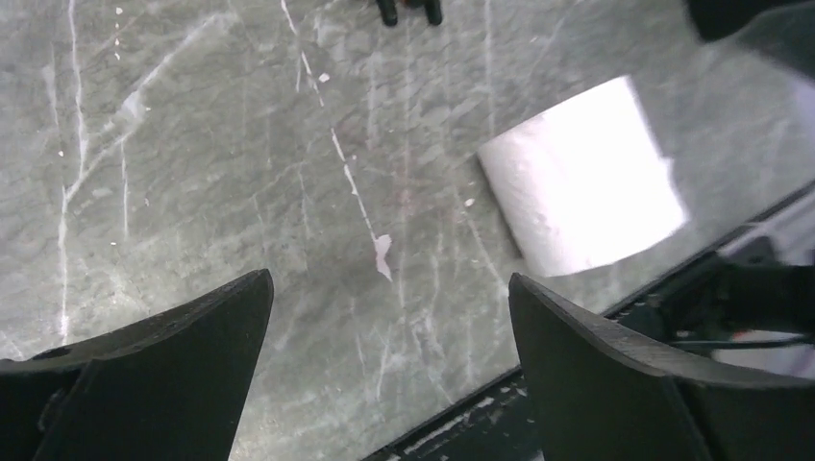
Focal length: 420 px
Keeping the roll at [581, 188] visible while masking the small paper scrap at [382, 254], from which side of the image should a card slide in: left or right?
left
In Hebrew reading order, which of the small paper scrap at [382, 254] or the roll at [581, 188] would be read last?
the small paper scrap
